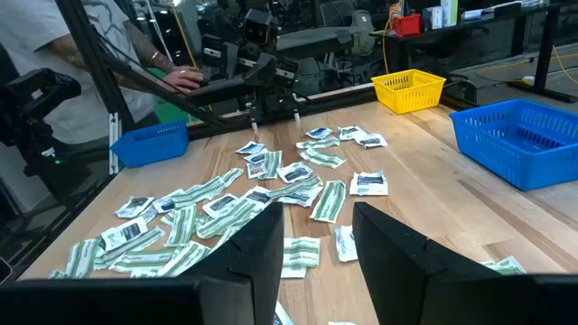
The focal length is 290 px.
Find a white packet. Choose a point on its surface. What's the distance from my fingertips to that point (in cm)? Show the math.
Where the fingertips would meet: pixel (321, 213), depth ≈ 10.9 cm
White packet: pixel (368, 183), depth ≈ 40.8 cm
Ahead = object depth − fingertip depth = 40.8 − 10.9 = 29.9 cm
Right of the fingertips ≈ 9.4 cm
Down from the fingertips ≈ 0.9 cm
Distance = √(ahead² + right² + down²) = √(29.9² + 9.4² + 0.9²) = 31.4 cm
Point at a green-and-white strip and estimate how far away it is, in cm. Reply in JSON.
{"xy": [328, 208], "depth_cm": 37.7}
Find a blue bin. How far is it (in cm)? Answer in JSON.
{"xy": [517, 134], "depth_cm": 42.9}
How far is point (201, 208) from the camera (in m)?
0.43
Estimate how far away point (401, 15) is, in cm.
217.3
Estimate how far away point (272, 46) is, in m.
0.56
